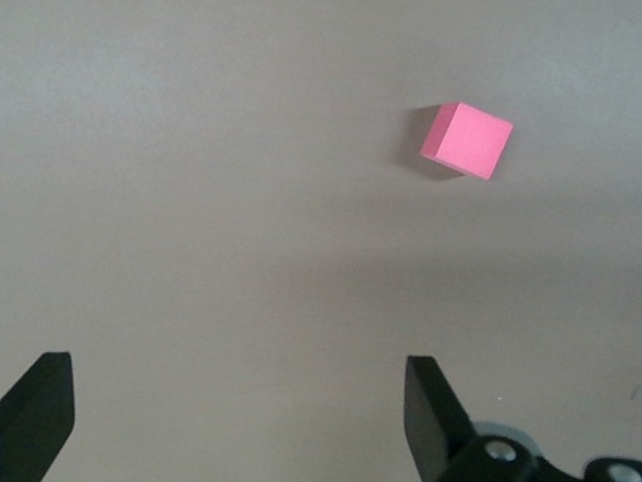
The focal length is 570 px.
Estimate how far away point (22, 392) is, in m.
0.127
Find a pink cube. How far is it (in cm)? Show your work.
Location: (468, 139)
Edge pixels: (433, 125), (500, 153)
Size in pixels = sqrt((500 - 433)^2 + (153 - 125)^2) = 73 px
Physical size ≈ 7.2 cm
Depth = focal length * physical size / size in pixels = 570 * 7.2 / 73 = 56.2 cm
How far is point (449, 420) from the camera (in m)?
0.117
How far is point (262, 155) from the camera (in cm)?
61.9
